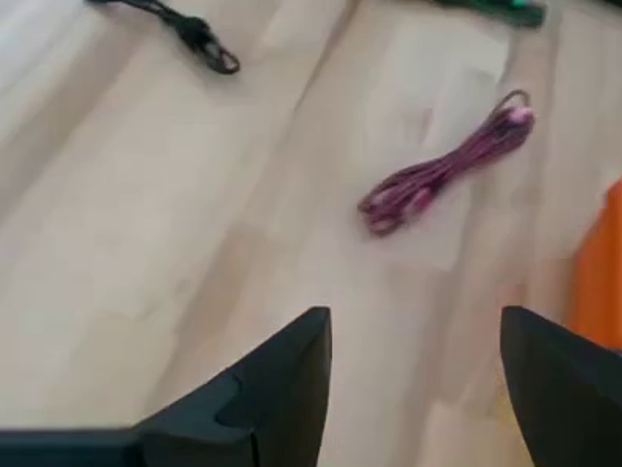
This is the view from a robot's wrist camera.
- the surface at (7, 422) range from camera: 24 centimeters
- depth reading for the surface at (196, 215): 31 centimeters
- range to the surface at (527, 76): 41 centimeters
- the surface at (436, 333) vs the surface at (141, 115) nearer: The surface at (436, 333)
